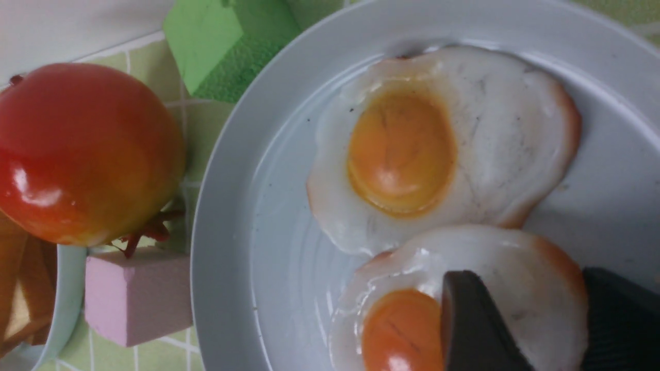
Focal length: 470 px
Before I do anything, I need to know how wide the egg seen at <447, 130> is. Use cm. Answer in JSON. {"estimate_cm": 5.4}
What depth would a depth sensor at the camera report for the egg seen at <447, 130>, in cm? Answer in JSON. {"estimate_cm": 14.3}
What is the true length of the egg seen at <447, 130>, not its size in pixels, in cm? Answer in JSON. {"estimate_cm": 9.1}
